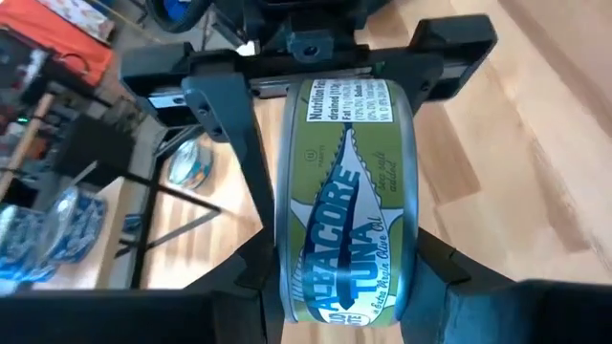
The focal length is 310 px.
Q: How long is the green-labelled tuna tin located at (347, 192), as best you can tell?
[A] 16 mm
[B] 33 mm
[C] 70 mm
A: [C] 70 mm
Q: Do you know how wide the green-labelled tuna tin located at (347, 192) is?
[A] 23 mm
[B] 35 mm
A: [B] 35 mm
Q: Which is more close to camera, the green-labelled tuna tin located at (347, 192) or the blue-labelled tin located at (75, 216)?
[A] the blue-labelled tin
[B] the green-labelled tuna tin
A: [B] the green-labelled tuna tin
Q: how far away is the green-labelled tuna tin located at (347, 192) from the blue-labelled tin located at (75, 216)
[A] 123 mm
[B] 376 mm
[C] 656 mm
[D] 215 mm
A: [B] 376 mm
